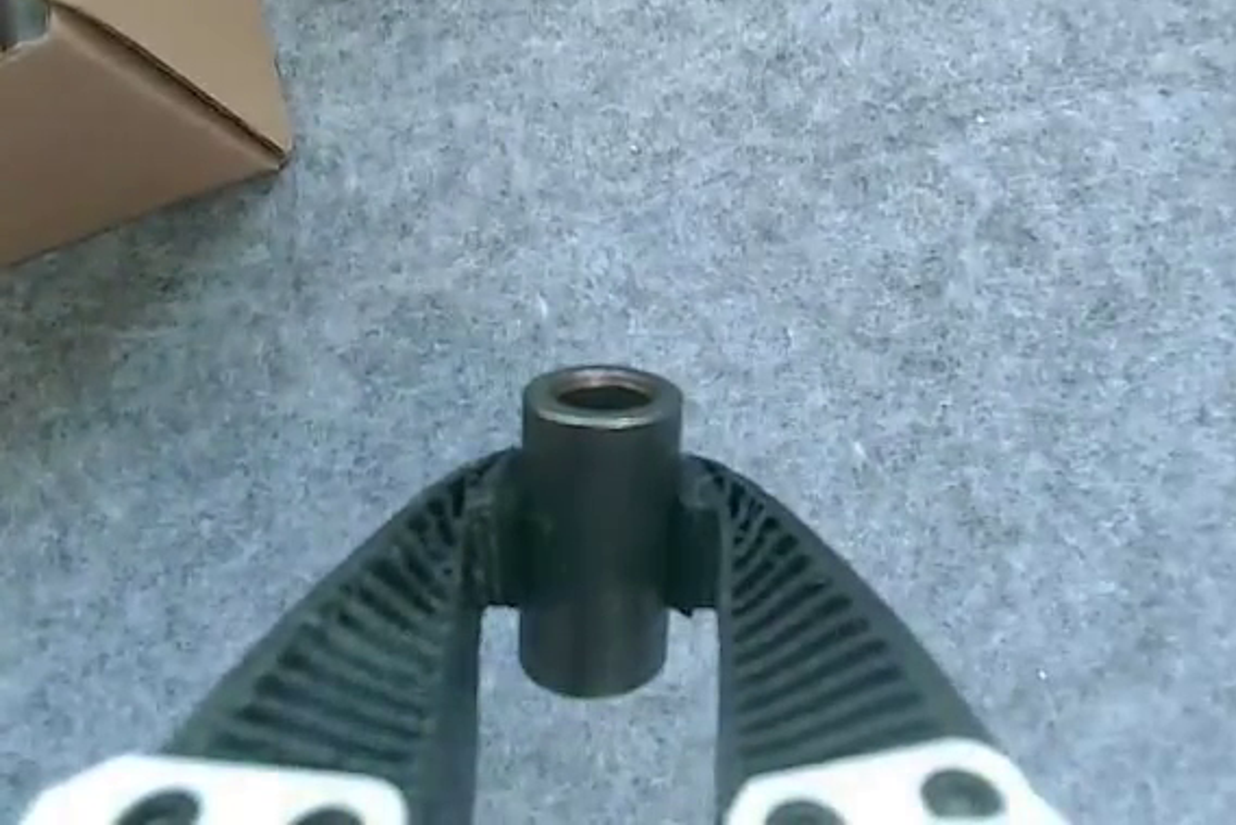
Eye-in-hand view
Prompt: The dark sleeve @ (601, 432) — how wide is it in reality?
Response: Just about 19mm.

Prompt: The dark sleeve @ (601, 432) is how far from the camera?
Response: The dark sleeve @ (601, 432) sits about 115mm away.

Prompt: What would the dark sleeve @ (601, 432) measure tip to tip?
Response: It comes to about 40mm.

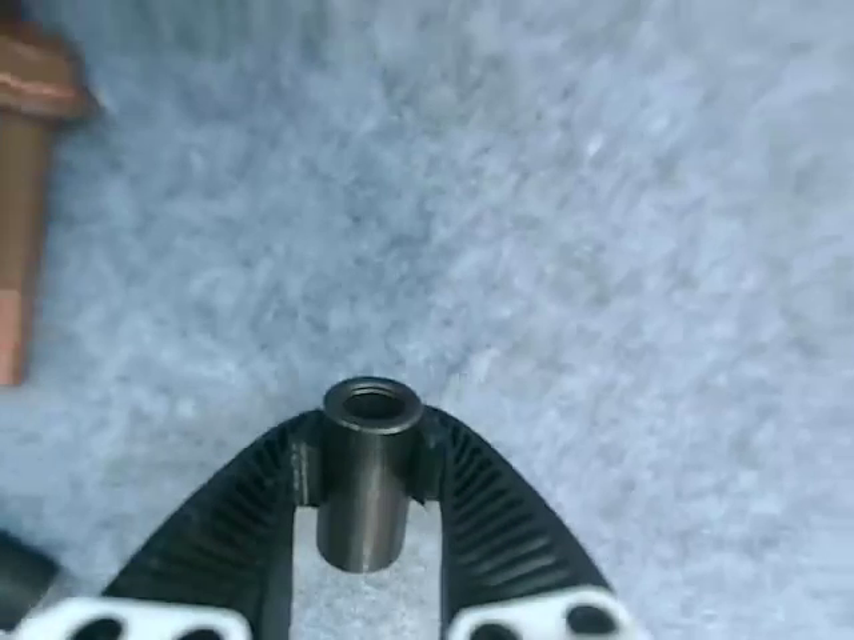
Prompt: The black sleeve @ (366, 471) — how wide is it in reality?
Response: Just about 18mm.

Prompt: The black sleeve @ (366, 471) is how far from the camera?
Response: The black sleeve @ (366, 471) sits about 112mm away.

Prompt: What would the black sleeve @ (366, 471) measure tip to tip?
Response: It comes to about 40mm.

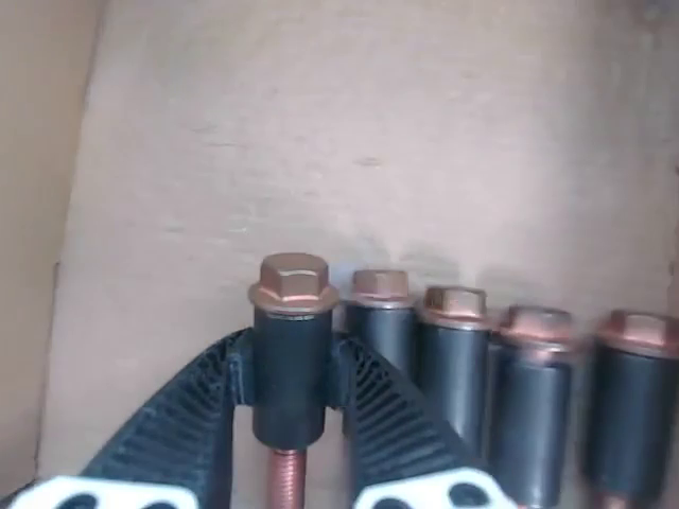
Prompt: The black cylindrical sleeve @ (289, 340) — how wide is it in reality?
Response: Just about 17mm.

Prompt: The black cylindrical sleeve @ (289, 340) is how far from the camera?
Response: The black cylindrical sleeve @ (289, 340) sits about 110mm away.

